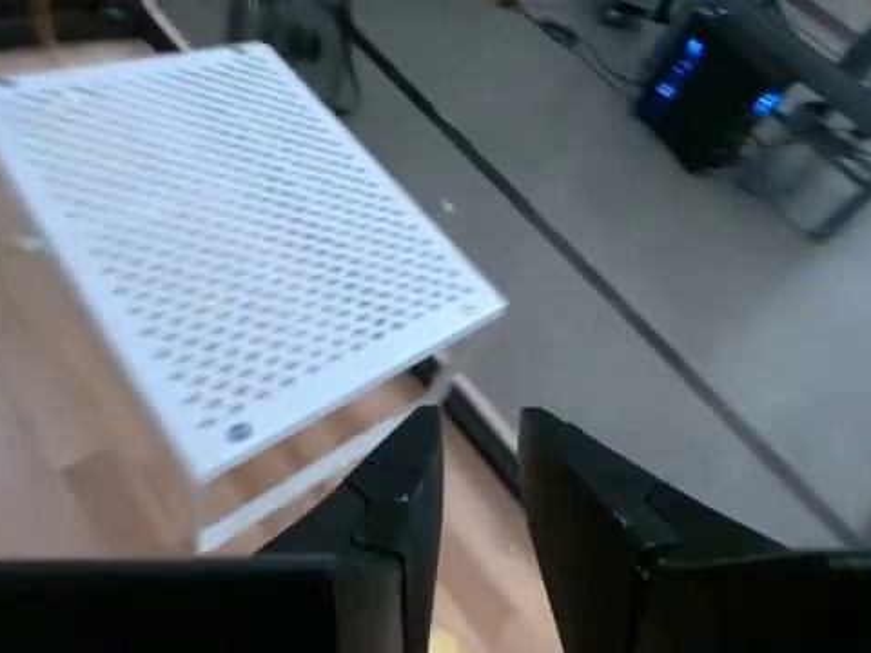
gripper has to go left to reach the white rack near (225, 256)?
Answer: yes
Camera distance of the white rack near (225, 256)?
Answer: about 363 mm
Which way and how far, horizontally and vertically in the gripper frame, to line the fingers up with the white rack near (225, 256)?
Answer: left by 140 mm, then down by 28 mm
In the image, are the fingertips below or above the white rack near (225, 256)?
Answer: below
